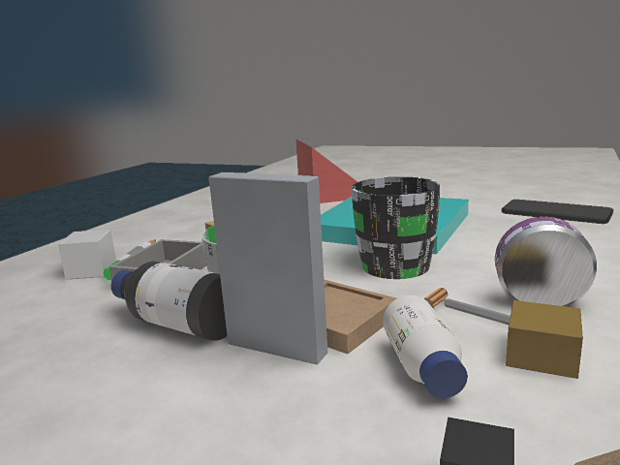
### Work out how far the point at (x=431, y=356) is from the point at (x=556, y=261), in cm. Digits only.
18.7

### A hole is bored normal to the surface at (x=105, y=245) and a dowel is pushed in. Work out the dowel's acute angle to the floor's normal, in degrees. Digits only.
90

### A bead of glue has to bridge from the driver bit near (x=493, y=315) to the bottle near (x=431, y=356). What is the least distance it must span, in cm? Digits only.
6.3

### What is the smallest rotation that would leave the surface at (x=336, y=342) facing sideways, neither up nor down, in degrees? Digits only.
0

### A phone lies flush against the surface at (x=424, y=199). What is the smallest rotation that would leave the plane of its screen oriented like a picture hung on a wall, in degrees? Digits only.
0

